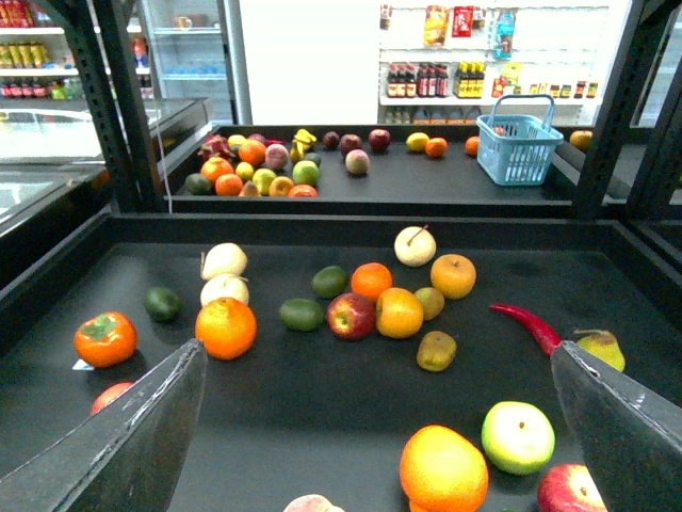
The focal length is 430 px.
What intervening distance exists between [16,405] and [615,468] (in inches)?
31.10

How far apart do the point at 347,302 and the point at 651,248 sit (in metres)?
0.727

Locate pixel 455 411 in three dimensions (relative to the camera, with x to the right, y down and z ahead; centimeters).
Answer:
(16.6, 21.7, 61.3)

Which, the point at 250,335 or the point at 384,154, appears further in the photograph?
the point at 384,154

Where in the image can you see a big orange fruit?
[226, 326]

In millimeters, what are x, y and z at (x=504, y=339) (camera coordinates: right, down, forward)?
(289, 139, 749)

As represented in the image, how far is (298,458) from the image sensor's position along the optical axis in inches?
21.69

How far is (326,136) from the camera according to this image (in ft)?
6.199

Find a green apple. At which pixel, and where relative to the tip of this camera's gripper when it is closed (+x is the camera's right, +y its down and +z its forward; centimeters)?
[517, 435], offset (20.6, 19.0, 41.2)

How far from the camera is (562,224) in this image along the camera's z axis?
3.313 feet

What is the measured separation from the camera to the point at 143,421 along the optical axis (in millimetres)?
73

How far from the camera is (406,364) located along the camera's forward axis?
0.692 m

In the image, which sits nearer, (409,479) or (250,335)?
(409,479)

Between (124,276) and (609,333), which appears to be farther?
(124,276)

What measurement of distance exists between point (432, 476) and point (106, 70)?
0.936 metres

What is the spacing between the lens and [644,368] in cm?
68.9

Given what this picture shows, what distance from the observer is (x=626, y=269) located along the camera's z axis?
93.3 cm

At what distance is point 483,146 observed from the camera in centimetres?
160.6

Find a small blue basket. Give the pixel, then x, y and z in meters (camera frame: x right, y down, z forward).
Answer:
(519, 148), at (0.593, -0.375, 1.406)

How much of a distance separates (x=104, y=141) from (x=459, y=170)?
1.202m

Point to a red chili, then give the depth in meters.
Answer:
(528, 323), 0.769 meters
